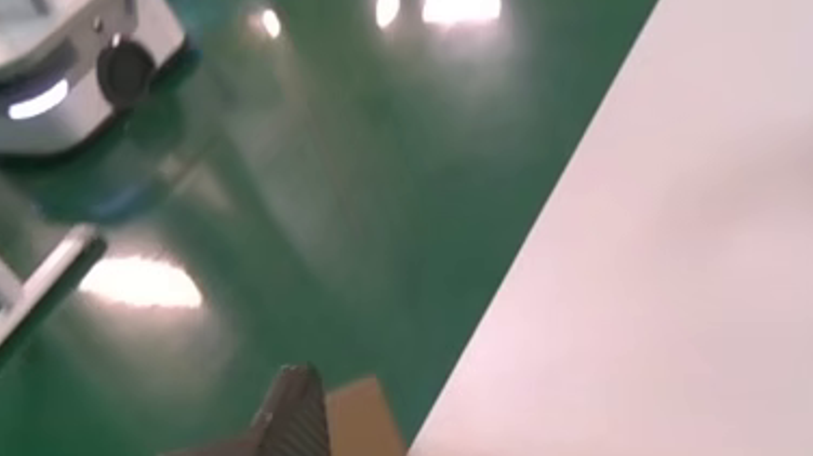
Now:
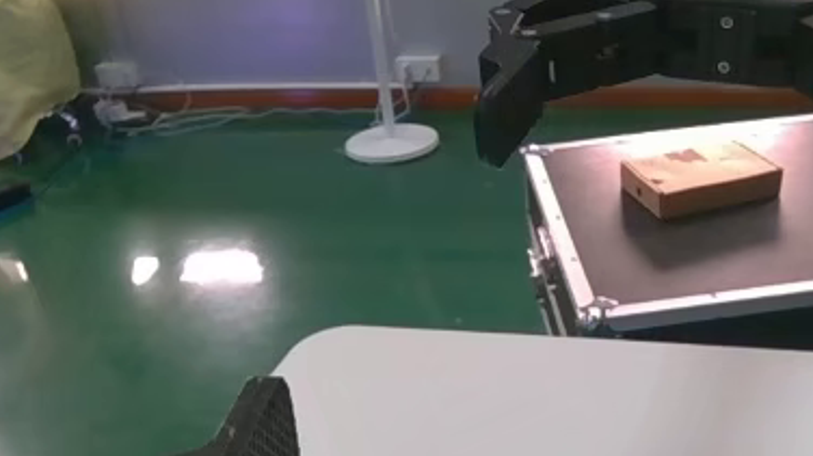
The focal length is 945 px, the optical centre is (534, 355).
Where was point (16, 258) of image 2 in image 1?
[267, 6]
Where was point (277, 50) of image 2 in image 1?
out of view
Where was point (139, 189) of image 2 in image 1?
out of view
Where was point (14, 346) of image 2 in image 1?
[285, 93]
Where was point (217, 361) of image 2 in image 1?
[486, 90]
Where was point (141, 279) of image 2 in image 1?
[385, 19]
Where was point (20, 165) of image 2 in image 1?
out of view
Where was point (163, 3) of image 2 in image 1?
out of view
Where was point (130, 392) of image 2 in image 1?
[404, 128]
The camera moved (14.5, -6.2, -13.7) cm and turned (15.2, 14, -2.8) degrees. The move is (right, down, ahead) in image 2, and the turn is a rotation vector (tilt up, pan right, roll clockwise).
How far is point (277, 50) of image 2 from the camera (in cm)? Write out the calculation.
Same point in image 1: out of view, so can't triangulate
Depth ≈ 360.9 cm
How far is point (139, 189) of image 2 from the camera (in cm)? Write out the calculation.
Same point in image 1: out of view, so can't triangulate
Depth ≈ 309.7 cm
